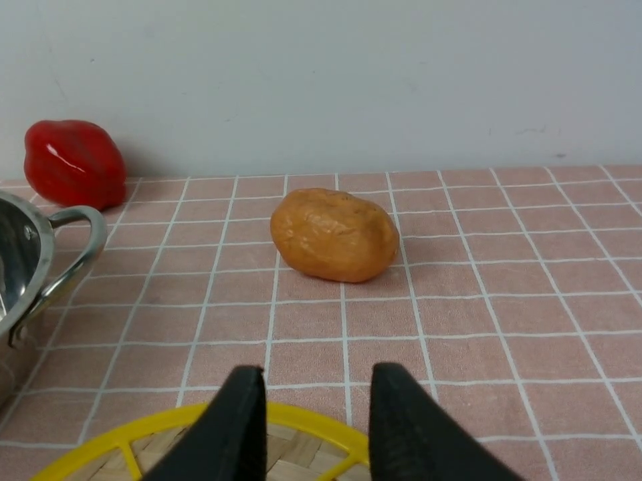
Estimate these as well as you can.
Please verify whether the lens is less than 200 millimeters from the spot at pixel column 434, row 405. yep
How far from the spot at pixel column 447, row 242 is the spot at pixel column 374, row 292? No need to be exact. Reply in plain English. Measured point to point, the spot at pixel column 374, row 292 and the spot at pixel column 447, row 242 are 86 millimeters apart.
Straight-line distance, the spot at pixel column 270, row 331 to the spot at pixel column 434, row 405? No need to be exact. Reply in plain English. The direct distance between the spot at pixel column 270, row 331 and the spot at pixel column 434, row 405 works out to 299 millimeters.
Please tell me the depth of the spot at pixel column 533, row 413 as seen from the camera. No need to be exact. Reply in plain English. In this image, the depth of the spot at pixel column 533, row 413 is roughly 320 millimeters.
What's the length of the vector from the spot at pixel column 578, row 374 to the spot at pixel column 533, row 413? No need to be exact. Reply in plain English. Measured point to point, the spot at pixel column 578, row 374 and the spot at pixel column 533, row 413 are 43 millimeters apart.
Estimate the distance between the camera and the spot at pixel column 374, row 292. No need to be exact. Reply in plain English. Along the camera's viewing axis, the spot at pixel column 374, row 292 is 417 millimeters out.
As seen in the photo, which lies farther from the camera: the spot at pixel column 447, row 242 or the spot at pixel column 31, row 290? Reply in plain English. Comparing the spot at pixel column 447, row 242 with the spot at pixel column 31, row 290, the object at greater depth is the spot at pixel column 447, row 242.
